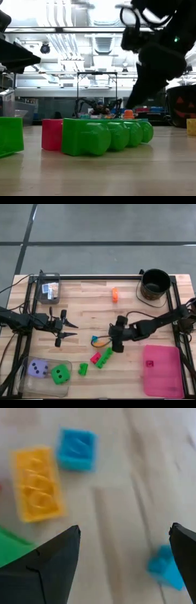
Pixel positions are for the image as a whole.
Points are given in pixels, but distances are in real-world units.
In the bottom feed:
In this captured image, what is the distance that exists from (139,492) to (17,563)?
0.466 feet

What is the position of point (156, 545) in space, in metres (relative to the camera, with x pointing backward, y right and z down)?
(-0.169, 0.057, 0.039)

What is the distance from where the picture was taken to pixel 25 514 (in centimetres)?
14.4

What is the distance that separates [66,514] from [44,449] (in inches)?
2.42

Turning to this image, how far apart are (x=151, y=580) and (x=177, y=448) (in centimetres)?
14.9

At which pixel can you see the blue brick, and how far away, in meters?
(167, 566), 0.133 meters

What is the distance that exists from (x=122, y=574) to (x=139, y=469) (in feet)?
0.355

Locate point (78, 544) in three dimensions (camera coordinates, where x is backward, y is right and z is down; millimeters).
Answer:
(-102, -11, 22)

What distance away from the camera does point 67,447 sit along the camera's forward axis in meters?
0.165

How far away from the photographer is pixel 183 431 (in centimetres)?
21.0

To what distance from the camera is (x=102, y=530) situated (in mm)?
169

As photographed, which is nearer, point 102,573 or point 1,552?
point 1,552

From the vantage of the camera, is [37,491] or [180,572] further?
[37,491]

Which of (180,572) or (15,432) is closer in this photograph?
(180,572)

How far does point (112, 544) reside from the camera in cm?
16.6

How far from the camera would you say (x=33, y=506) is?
147mm

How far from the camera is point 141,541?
169 millimetres

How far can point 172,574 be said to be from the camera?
0.432 feet
